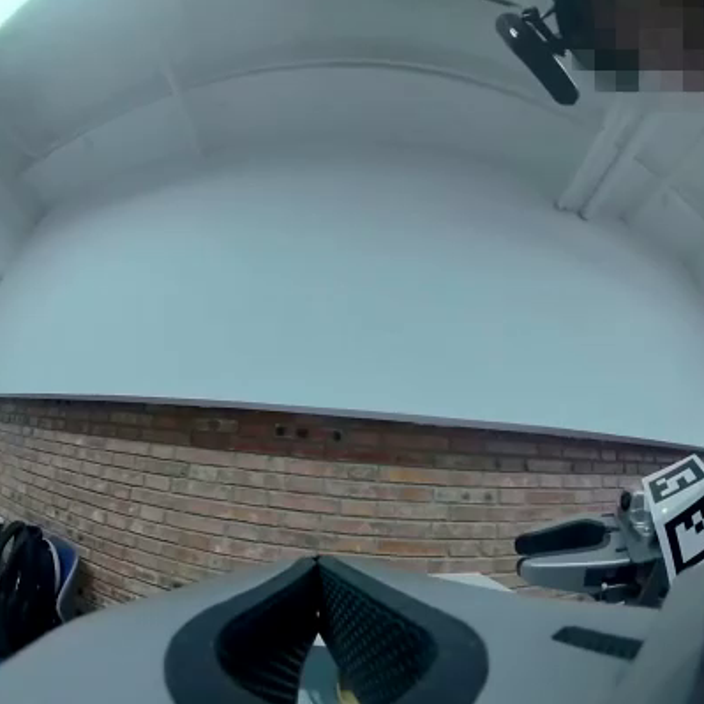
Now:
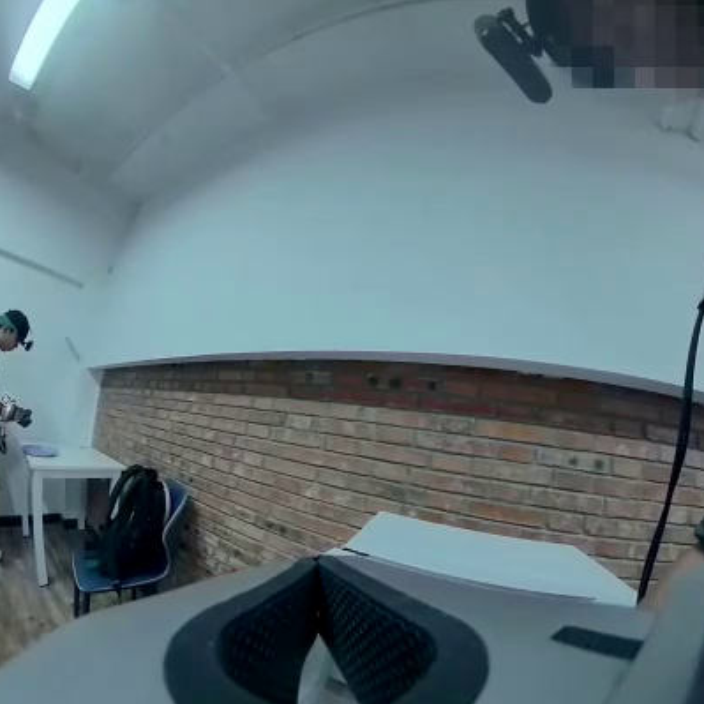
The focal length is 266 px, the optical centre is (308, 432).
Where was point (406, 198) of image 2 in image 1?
[321, 254]
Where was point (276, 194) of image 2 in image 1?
[192, 228]
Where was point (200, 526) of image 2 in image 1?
[96, 591]
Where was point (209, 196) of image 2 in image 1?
[121, 216]
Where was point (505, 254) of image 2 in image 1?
[408, 318]
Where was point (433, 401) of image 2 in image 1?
[338, 450]
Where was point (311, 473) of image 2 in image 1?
[219, 527]
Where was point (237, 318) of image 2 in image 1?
[137, 356]
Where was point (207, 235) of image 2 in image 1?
[112, 258]
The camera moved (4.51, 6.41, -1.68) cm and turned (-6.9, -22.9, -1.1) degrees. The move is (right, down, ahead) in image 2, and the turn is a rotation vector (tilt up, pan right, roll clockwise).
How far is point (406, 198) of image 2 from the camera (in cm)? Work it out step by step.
Same point in image 1: (321, 254)
Lens distortion: too large to triangulate
Depth by eye ~ 73.6 cm
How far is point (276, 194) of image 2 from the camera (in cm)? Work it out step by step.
Same point in image 1: (192, 228)
Lens distortion: too large to triangulate
Depth by eye ~ 102.9 cm
